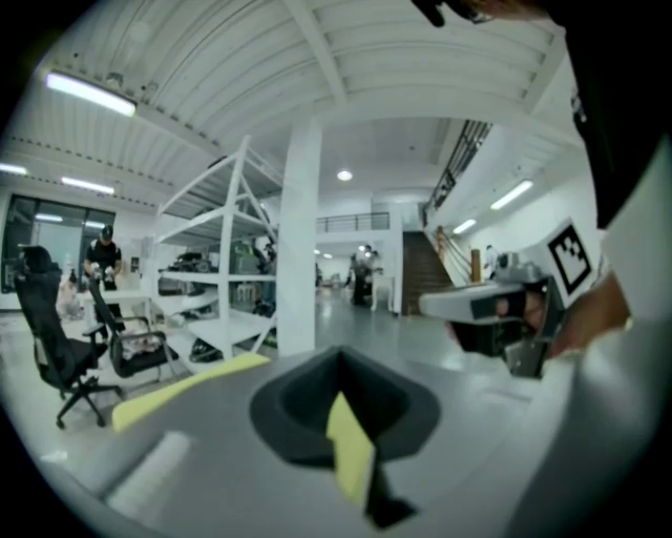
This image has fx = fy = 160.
[request] The spot at [292, 257] or the spot at [423, 166]: which one is farther away from the camera?
[reply] the spot at [423, 166]
[request] So how far is the spot at [331, 317] from the spot at [427, 289] (cm)?
[reply] 225 centimeters
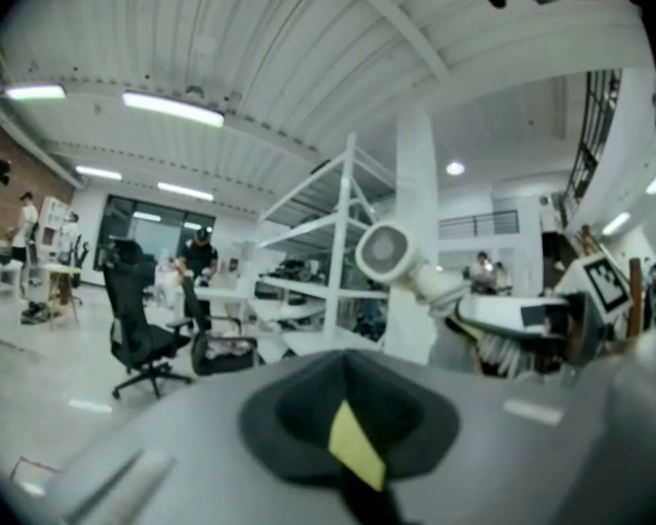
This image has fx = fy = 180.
[request] The spot at [308, 157] or the spot at [220, 269]: which one is farther away from the camera?
[reply] the spot at [220, 269]
[request] So how far is the spot at [294, 123] from the spot at [364, 186] (cm)?
[reply] 145 centimeters
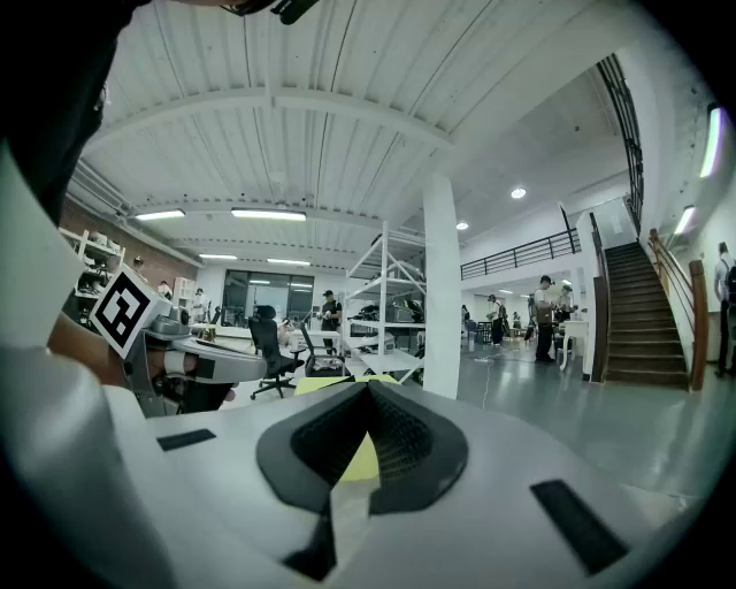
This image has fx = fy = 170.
[request] The spot at [513, 392] or the spot at [285, 232]: which one is farther away from the camera?
[reply] the spot at [285, 232]
[request] So how far is the spot at [259, 368] from the spot at [285, 232] (cm)?
[reply] 436 centimeters
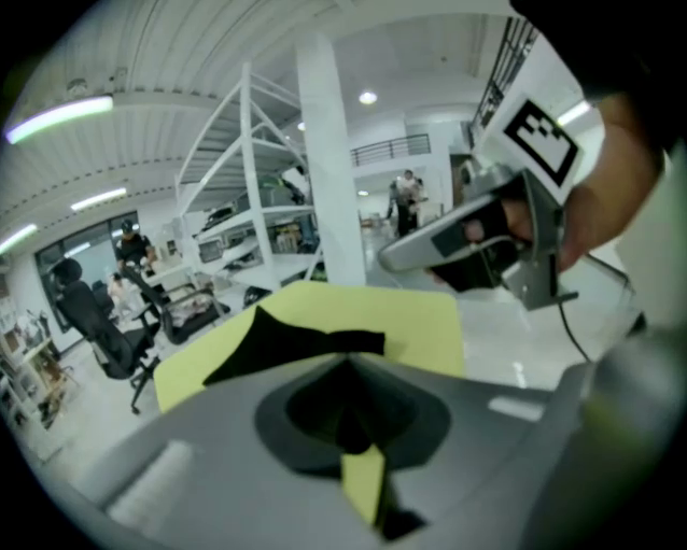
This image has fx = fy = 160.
[request] The spot at [229, 271] or the spot at [263, 225]: which one is farther away from the camera?
[reply] the spot at [229, 271]
[request] So how far is the spot at [229, 271] from the spot at [383, 310] (cm)?
[reply] 125 centimeters
